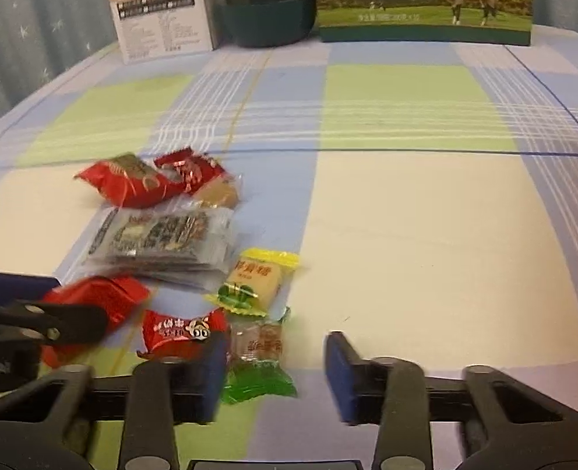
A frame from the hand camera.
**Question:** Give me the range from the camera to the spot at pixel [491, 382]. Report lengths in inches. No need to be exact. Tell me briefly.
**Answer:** Relative to the camera, the spot at pixel [491, 382] sits at a depth of 3 in.

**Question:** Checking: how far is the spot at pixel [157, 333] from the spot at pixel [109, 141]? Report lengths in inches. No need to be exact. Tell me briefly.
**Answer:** Going straight from the spot at pixel [157, 333] to the spot at pixel [109, 141] covers 10 in.

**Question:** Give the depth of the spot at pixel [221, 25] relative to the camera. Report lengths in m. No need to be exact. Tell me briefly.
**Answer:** Seen from the camera, the spot at pixel [221, 25] lies at a depth of 0.54 m.

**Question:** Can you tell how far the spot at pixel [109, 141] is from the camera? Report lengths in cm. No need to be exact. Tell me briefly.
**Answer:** Seen from the camera, the spot at pixel [109, 141] lies at a depth of 36 cm.

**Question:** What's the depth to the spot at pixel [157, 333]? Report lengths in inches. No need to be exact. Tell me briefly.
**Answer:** The spot at pixel [157, 333] lies at roughly 7 in from the camera.

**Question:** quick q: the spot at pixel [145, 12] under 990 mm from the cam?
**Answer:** Yes

